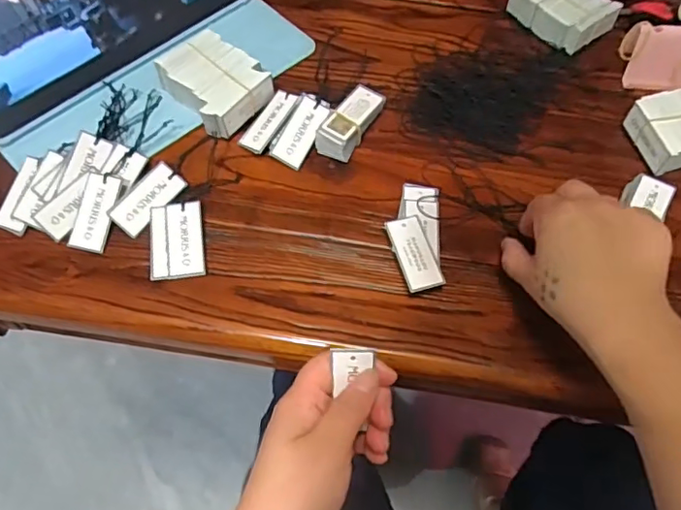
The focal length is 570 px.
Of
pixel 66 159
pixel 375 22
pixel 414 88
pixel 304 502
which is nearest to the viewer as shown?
pixel 304 502

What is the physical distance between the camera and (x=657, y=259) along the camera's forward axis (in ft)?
1.070

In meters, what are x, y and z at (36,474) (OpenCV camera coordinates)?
(-0.541, 0.391, 1.008)

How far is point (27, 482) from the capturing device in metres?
1.001

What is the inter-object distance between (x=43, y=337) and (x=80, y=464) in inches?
9.85

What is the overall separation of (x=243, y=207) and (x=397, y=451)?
0.768 meters

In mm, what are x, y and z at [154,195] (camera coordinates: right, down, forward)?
(-140, -45, 427)

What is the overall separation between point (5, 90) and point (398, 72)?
12.75 inches

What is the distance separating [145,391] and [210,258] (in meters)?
0.786

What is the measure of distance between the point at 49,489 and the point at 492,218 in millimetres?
963

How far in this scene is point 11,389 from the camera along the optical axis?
41.35 inches

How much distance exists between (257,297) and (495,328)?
165 mm

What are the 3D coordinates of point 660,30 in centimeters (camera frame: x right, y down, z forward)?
(27.2, -19.1, 48.3)

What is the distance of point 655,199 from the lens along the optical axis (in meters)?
0.412

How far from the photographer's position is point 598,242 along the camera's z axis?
0.326 meters

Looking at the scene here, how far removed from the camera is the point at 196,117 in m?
0.459

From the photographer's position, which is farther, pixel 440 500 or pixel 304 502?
pixel 440 500

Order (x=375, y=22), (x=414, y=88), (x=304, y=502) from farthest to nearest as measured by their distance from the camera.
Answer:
1. (x=375, y=22)
2. (x=414, y=88)
3. (x=304, y=502)

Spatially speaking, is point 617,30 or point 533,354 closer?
point 533,354

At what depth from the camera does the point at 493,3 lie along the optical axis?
0.557 m

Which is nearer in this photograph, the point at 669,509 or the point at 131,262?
the point at 669,509

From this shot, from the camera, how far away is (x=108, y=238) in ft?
1.356

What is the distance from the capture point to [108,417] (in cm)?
106.8
